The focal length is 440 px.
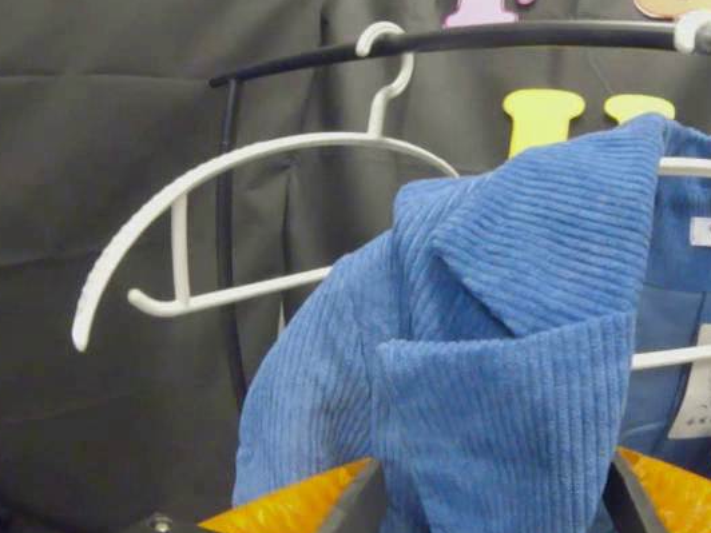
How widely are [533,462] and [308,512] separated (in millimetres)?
72

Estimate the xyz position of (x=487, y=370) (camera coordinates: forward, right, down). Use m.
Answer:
(0.116, 0.037, 0.035)

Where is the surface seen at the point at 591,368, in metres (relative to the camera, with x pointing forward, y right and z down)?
(0.102, 0.063, 0.034)

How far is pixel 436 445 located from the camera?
13.5 centimetres

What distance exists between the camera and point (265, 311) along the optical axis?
1.002m

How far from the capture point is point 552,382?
0.105 metres

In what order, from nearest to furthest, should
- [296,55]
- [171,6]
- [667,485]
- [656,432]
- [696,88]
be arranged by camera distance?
[667,485], [656,432], [296,55], [696,88], [171,6]

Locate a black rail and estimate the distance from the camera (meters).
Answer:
(508, 39), 0.214 meters

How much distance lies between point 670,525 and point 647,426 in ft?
0.567

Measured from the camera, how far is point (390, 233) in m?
0.155

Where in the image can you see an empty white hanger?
(201, 226)

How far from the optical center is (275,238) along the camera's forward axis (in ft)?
3.289

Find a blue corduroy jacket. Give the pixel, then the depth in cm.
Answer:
[508, 319], 11.6 cm

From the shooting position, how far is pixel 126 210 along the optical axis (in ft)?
2.590

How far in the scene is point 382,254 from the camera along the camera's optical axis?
0.153m

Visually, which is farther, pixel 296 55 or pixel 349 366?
pixel 296 55

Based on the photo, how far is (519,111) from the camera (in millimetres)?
737

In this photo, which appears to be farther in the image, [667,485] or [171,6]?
[171,6]

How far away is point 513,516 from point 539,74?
33.73 inches

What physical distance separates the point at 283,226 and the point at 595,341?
37.78 inches
